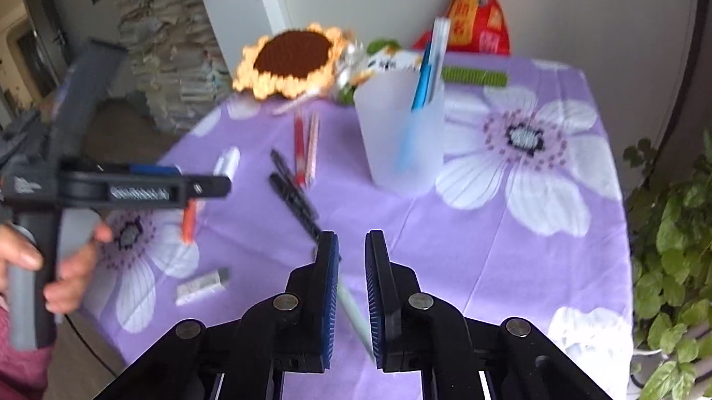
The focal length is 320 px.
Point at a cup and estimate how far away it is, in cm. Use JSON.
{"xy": [403, 138], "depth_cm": 24.7}
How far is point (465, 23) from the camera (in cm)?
51.3
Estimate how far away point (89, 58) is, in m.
0.131
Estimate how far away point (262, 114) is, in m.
0.464
